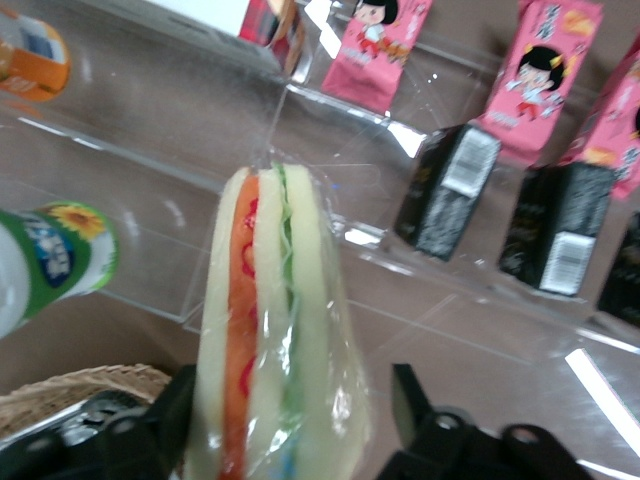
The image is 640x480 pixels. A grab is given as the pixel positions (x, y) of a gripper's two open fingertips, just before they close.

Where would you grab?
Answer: [[389, 153], [483, 231]]

